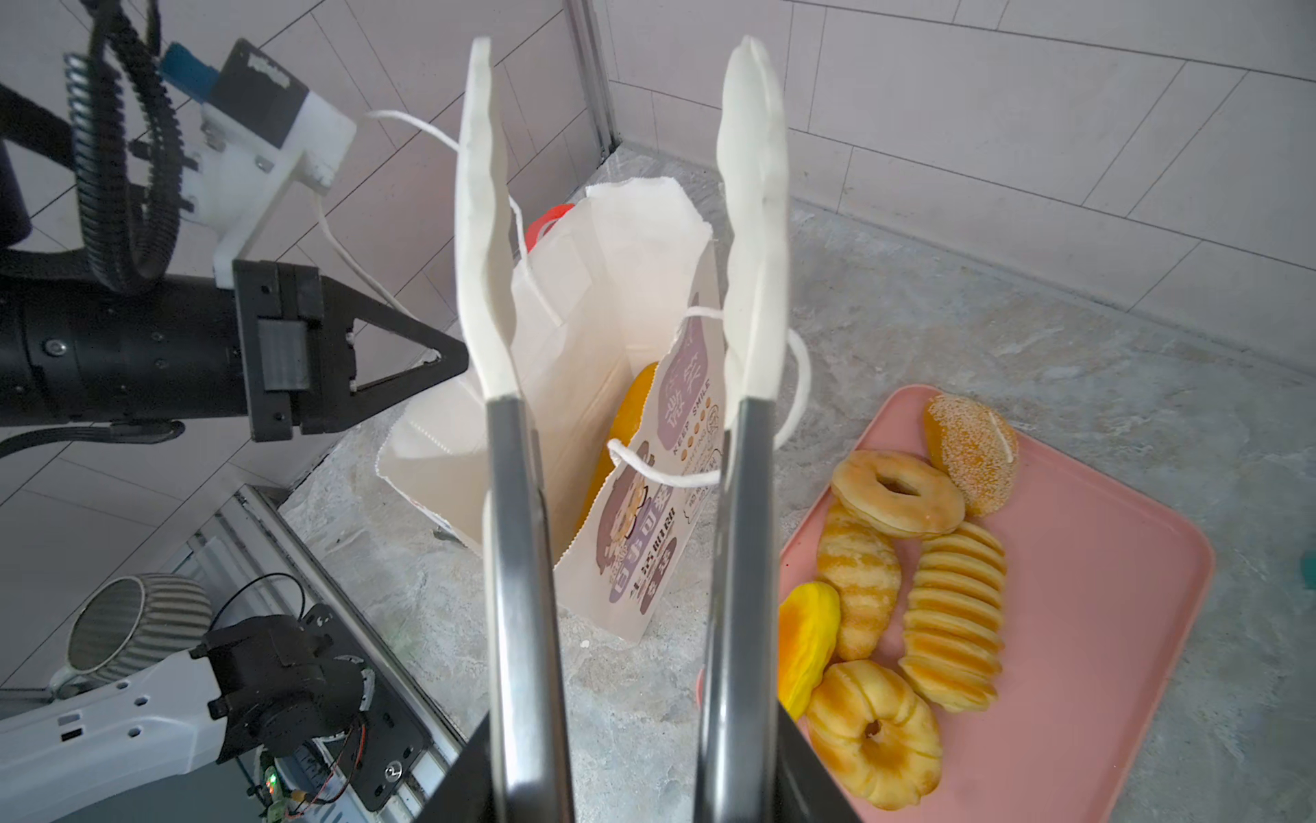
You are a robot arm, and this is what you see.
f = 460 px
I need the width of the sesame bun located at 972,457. I'd put it at 70mm.
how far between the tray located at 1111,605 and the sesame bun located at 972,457 About 152mm apart.
